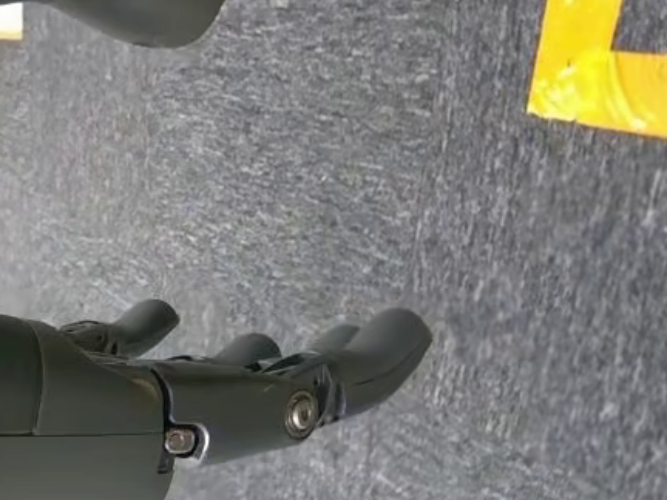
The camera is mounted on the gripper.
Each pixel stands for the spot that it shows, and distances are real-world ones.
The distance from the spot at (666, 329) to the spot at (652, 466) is 3.0 inches.
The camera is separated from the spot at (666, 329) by 14.7 inches.
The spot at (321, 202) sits 20.4 inches from the camera.
